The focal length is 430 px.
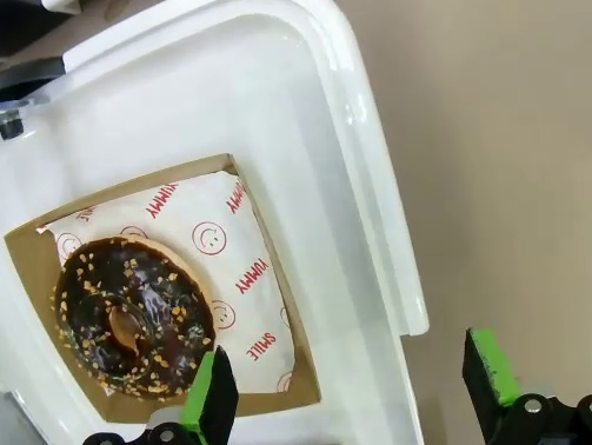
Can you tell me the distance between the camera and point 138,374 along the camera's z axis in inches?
8.00

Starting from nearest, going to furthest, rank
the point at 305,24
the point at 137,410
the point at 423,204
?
the point at 305,24 → the point at 423,204 → the point at 137,410

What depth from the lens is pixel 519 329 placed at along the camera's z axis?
21.9 centimetres

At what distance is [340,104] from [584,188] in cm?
14.0

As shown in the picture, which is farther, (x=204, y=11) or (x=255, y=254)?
(x=255, y=254)

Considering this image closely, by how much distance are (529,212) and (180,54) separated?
0.615 feet

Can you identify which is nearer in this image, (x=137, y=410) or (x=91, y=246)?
(x=91, y=246)

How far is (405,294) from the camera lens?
0.187 meters

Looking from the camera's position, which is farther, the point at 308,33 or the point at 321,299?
the point at 321,299

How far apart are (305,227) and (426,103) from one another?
0.272ft

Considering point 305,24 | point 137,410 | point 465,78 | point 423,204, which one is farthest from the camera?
point 137,410

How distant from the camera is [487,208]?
20.0cm

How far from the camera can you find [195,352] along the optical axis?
0.200m

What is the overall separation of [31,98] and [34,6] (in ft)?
0.148

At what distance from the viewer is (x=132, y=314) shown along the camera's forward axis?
19.9 centimetres

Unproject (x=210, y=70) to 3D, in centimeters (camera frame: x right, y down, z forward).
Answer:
(-3.9, -6.9, 18.3)

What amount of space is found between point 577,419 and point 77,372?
0.247 metres

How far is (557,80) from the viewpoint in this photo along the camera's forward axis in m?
0.176

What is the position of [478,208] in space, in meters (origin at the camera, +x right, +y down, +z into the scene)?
(0.091, -0.007, 0.200)

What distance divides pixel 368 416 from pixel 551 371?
0.399 ft

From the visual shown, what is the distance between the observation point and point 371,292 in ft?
0.683

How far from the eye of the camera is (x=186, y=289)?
0.641 feet

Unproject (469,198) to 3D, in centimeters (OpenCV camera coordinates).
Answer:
(8.5, -1.2, 19.9)
